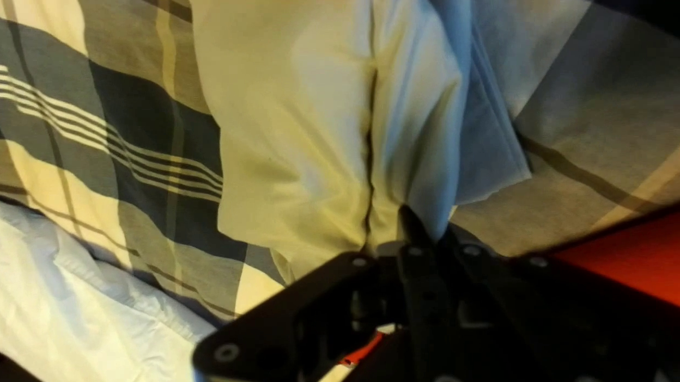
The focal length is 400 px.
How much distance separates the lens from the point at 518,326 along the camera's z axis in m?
0.09

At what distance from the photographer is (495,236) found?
267mm

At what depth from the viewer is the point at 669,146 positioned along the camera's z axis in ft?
0.64

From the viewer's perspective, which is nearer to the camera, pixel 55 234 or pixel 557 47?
pixel 557 47

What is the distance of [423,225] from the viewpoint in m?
0.15

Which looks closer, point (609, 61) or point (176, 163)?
point (609, 61)

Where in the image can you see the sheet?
(298, 132)

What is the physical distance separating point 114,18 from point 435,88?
10.01 inches

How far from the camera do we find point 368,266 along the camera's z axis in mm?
118

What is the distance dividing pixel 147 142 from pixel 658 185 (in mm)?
367

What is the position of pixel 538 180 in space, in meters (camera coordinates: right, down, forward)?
(0.117, -0.006, 0.234)

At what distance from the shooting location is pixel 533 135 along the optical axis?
22.2 centimetres

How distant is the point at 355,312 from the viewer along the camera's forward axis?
0.12 metres

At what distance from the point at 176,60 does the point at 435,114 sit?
0.709 feet

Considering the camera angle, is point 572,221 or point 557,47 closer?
point 557,47

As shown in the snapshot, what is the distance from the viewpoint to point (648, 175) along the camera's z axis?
0.21 m

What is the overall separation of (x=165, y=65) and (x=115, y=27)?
0.144 feet

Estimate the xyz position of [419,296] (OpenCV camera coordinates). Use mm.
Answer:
(19, 26, 97)
